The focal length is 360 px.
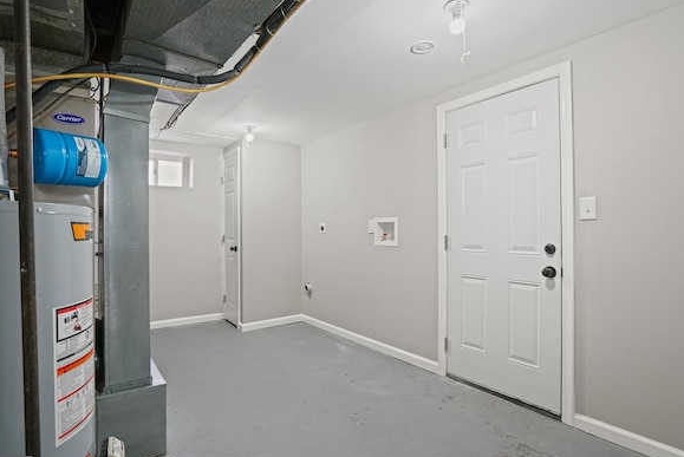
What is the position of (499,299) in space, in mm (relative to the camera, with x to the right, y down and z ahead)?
(1097, 498, 2579)

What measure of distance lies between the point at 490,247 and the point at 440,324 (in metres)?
0.77

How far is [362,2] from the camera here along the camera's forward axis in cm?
178

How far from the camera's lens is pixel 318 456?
1885mm

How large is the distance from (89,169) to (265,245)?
3.02 meters

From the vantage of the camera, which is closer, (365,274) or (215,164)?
(365,274)

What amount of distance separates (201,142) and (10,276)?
3967mm

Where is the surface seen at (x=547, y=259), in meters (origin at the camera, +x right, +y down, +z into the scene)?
(1.29, 0.19, 2.33)

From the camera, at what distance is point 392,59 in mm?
2370

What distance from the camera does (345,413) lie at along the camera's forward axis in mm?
2321

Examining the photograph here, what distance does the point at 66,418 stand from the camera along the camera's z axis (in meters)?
0.89

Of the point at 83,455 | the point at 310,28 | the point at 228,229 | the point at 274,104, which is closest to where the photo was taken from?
the point at 83,455

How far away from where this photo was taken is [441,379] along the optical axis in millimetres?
2857

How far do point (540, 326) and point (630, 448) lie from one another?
2.33 feet

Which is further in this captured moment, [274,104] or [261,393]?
[274,104]

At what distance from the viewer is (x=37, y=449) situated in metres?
0.77

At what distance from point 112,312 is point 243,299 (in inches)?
100

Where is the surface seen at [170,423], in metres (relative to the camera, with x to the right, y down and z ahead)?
(-1.05, 1.19, 2.16)

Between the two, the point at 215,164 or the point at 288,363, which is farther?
the point at 215,164

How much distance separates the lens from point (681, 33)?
1847 millimetres

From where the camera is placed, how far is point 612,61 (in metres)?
2.06

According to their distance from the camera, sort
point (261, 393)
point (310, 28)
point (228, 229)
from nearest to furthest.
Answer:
point (310, 28), point (261, 393), point (228, 229)

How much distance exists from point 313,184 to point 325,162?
0.34 m
